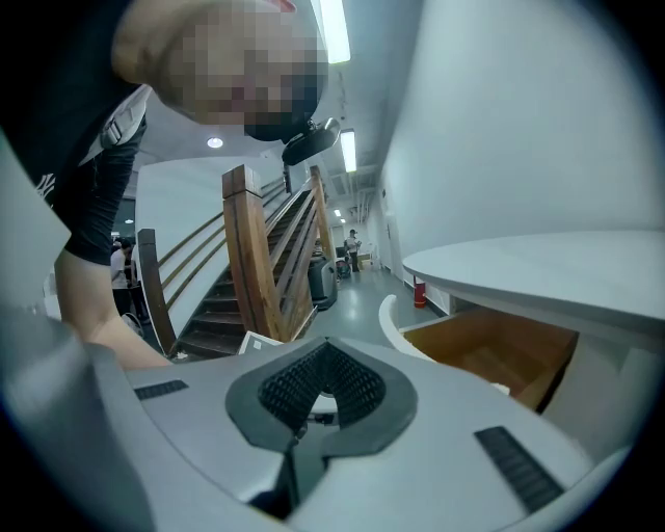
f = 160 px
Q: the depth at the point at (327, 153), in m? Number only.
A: 2.62
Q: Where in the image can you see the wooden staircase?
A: (260, 260)
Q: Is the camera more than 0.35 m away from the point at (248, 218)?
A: Yes
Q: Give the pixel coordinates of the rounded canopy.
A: Not in this picture
